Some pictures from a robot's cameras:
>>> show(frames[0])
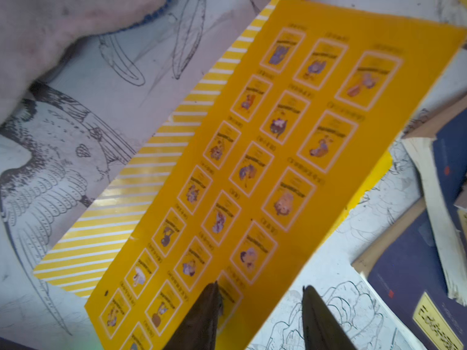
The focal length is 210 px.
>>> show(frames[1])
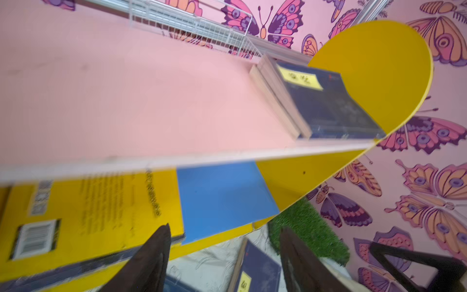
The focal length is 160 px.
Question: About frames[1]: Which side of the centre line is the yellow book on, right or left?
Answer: left

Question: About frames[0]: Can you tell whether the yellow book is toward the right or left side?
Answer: right

